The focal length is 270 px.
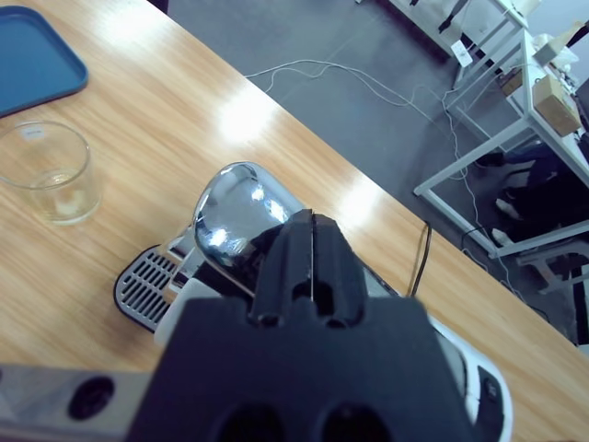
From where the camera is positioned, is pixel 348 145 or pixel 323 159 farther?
pixel 348 145

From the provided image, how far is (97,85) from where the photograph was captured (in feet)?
1.185

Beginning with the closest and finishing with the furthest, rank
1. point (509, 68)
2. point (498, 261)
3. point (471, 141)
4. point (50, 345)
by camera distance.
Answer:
1. point (50, 345)
2. point (498, 261)
3. point (471, 141)
4. point (509, 68)

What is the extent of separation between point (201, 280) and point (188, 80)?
1.406 feet

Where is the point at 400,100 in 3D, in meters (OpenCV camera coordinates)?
(0.801, -1.086, 2.219)

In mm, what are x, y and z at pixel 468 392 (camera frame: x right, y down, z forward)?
(90, 85, 146)

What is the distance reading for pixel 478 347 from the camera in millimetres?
470

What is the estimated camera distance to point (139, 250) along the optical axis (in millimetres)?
308

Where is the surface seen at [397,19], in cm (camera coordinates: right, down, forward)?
(100.3, -227.1, 286.1)

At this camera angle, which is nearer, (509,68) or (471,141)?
(471,141)

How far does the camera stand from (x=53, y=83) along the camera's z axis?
1.097 feet

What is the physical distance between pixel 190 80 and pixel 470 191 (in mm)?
2262

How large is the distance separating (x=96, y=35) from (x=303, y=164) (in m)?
0.359

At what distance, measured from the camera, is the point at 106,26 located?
0.403 m

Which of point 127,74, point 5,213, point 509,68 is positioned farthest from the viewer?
point 509,68

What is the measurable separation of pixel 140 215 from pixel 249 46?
180.5 centimetres

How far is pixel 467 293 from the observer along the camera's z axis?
0.513 meters

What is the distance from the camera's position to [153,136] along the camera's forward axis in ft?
1.206

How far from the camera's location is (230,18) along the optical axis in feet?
5.687

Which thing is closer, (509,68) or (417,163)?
(417,163)

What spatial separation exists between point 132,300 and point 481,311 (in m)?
0.562

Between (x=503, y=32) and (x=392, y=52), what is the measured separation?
4.791 feet

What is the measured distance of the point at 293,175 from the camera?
1.463 ft
